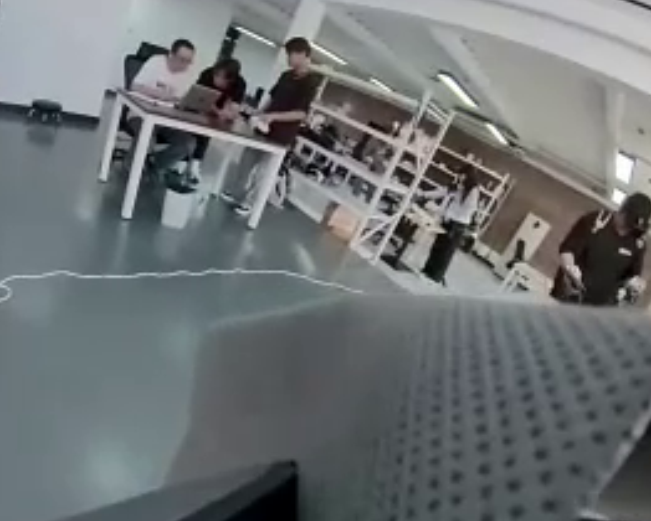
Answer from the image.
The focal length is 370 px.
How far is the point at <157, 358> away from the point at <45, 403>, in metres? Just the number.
0.529
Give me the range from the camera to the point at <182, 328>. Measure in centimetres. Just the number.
178.5
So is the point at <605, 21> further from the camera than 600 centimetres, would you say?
nope
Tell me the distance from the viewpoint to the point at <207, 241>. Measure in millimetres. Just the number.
2784
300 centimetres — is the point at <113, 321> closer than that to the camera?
yep
